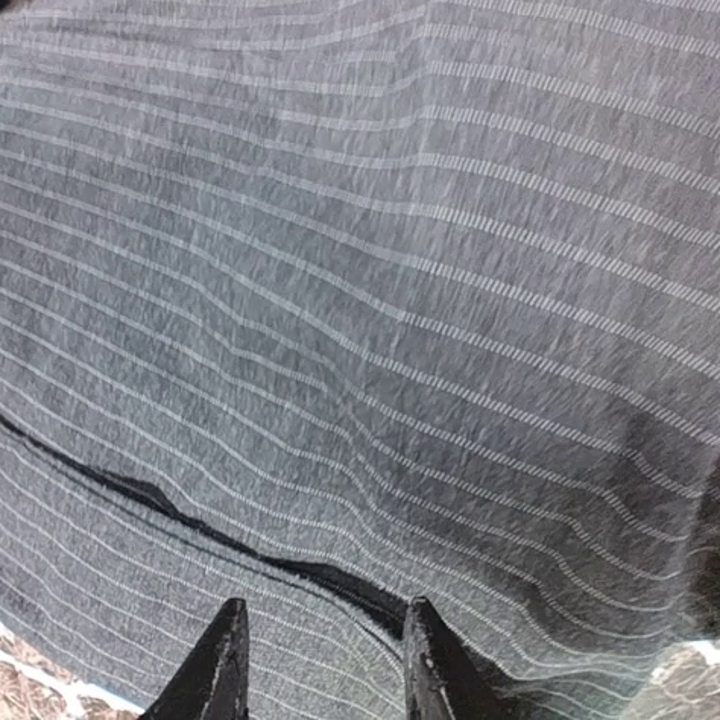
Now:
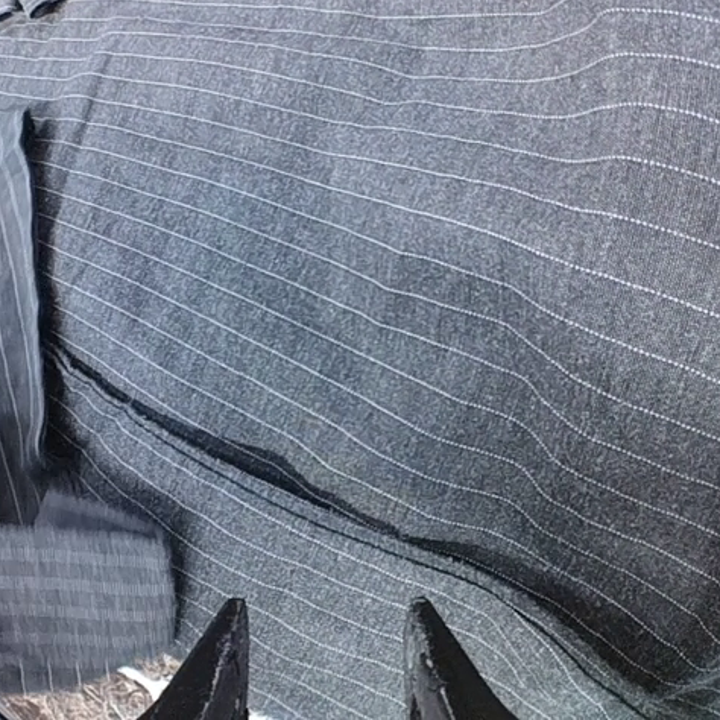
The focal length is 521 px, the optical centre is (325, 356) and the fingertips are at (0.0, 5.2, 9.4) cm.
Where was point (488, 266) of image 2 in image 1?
[307, 343]
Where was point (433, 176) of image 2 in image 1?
[268, 256]
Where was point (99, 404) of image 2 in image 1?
out of view
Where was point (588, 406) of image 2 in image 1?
[389, 467]
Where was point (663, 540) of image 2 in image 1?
[470, 572]
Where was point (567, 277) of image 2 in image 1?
[365, 362]
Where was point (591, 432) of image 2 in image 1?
[395, 487]
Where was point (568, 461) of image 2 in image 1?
[382, 506]
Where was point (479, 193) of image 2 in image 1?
[301, 278]
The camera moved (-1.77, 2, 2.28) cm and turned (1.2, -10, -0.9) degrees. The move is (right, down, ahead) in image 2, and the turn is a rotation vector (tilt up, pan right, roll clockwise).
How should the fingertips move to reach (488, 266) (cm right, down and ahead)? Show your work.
Match in image 1: (307, 343)
Lens distortion: too large to triangulate
Depth by eye ≈ 11.4 cm
Right of the camera ≈ 3.7 cm
Down from the camera ≈ -2.1 cm
Offset = (right, down, depth) - fingertips = (3.7, -2.1, 11.4) - (0.0, 5.2, 9.4) = (3.7, -7.3, 2.0) cm
Between the fingers? no
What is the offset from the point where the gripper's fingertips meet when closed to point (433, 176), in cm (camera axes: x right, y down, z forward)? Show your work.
Match in image 1: (268, 256)
Lens distortion: too large to triangulate
Depth by eye ≈ 12.9 cm
Right of the camera ≈ 2.8 cm
Down from the camera ≈ -4.7 cm
Offset = (right, down, depth) - fingertips = (2.8, -4.7, 12.9) - (0.0, 5.2, 9.4) = (2.8, -9.9, 3.5) cm
Between the fingers? no
